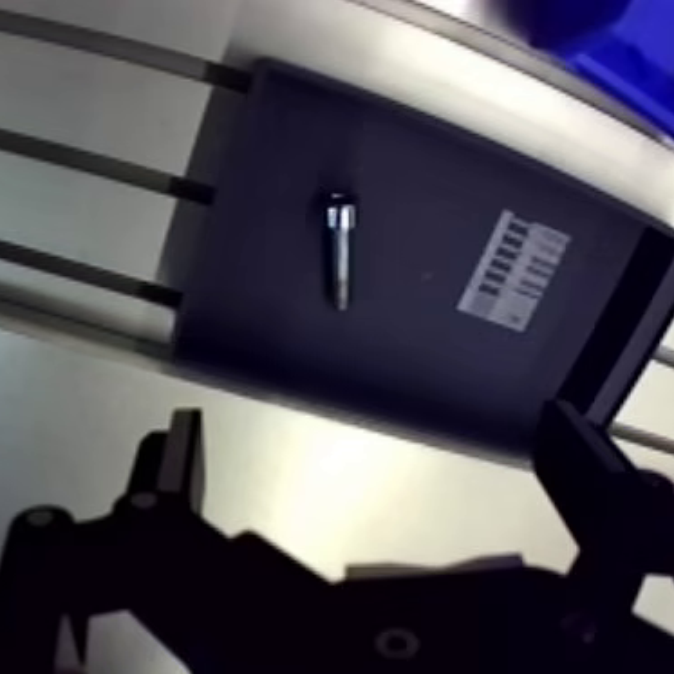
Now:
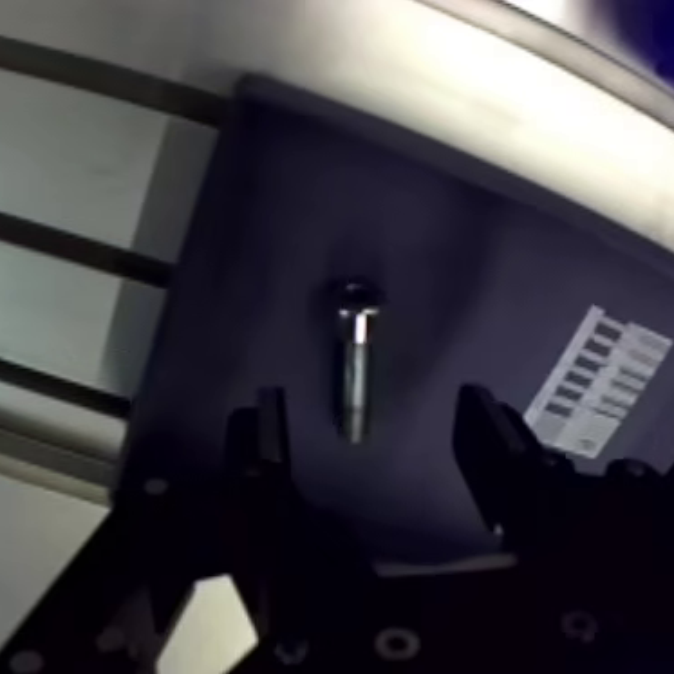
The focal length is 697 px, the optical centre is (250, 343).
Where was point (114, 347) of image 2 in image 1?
[170, 250]
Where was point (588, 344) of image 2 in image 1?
[504, 238]
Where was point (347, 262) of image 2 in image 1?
[332, 180]
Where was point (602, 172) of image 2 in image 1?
[504, 117]
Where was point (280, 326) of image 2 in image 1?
[288, 227]
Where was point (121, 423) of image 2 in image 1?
[172, 312]
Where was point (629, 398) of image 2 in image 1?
[542, 281]
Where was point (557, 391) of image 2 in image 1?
[486, 275]
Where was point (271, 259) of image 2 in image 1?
[281, 179]
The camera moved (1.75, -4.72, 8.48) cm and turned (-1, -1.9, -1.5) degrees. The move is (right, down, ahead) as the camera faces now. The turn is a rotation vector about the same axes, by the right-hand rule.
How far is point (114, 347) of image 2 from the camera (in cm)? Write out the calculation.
Same point in image 1: (170, 250)
Lens distortion: small
Corrected for the turn = (170, 250) rotated by (1, 1.9, 1.5) degrees = (196, 236)
Shift in y = 236 - 347 = -111 px
Pixels from centre = 236 - 343 = -107 px
Depth = (focal length * move down - pixels from centre * move ahead) / shift = (697 * (-4.72) - (-107) * 8.48) / (-111) = (-3289.84 - (-907.36)) / (-111) = -2382.48 / (-111) = 21.5 cm
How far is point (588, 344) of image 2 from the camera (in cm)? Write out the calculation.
Same point in image 1: (504, 238)
Lens distortion: too large to triangulate
Depth by eye: about 19.3 cm
